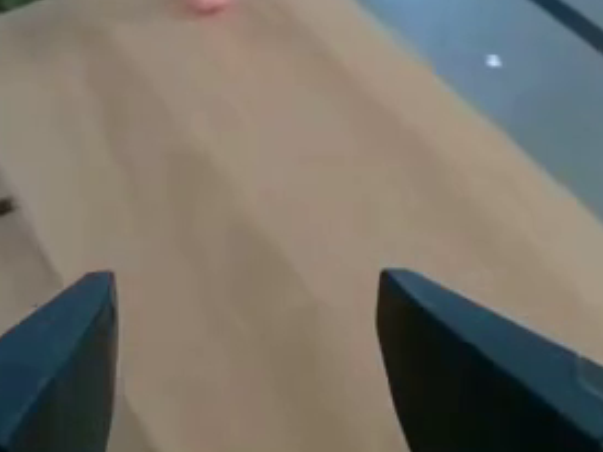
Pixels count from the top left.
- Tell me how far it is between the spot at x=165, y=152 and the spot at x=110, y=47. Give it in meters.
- 0.070 meters
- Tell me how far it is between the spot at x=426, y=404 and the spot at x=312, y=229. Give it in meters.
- 0.193 meters
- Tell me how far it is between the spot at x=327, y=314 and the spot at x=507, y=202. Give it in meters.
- 0.093 meters
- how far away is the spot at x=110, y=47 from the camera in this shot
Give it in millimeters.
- 327 millimeters
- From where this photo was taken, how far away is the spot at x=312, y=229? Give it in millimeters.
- 286 millimeters
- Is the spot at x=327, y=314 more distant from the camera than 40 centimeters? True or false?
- false
